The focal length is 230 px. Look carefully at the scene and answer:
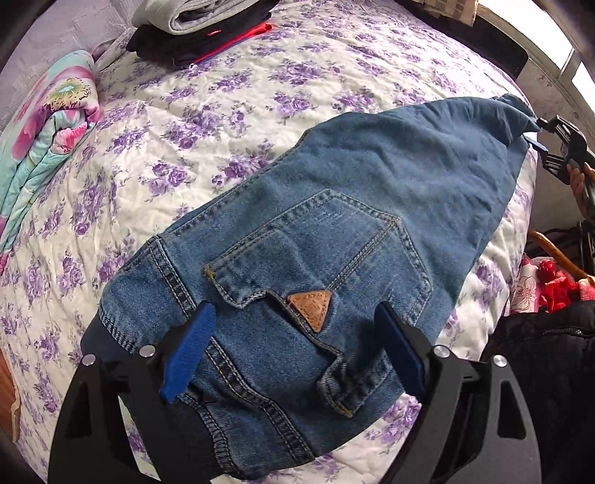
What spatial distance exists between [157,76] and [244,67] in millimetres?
168

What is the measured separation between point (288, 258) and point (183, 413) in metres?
0.108

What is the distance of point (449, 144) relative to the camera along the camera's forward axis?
0.173 m

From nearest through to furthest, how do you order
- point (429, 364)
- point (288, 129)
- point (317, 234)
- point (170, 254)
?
1. point (429, 364)
2. point (170, 254)
3. point (317, 234)
4. point (288, 129)

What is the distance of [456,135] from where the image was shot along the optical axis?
185 millimetres

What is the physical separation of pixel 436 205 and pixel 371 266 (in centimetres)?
8.8

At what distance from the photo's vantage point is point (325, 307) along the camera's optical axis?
12.1 cm

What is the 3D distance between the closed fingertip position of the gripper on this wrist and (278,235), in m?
0.042

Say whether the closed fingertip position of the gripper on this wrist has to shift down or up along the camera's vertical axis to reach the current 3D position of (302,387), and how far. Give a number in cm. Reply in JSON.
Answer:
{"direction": "down", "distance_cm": 3.2}

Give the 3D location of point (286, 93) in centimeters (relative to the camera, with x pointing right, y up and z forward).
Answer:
(-0.9, 18.4, 23.5)

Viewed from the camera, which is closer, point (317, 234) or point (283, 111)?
point (317, 234)

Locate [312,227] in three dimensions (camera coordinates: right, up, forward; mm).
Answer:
(12, 11, 143)

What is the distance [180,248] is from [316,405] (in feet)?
0.370

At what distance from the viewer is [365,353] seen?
0.336 feet

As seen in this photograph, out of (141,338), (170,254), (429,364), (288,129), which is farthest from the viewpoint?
(288,129)

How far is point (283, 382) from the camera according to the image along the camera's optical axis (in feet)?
0.309

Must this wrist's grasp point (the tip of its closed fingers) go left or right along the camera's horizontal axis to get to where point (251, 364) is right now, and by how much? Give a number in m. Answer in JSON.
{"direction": "left", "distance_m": 0.020}

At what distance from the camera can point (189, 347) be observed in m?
0.078

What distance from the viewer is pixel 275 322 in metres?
0.114

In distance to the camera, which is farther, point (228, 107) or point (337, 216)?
point (228, 107)

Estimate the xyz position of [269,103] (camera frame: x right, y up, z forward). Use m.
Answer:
(-0.028, 0.163, 0.227)

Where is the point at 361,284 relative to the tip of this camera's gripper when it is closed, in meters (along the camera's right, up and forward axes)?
(0.041, 0.011, 0.002)

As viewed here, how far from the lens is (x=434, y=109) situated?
197 mm

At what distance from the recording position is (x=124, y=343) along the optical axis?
0.300ft

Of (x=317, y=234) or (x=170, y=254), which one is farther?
(x=317, y=234)

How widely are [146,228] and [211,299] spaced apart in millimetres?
104

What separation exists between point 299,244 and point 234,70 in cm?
29.4
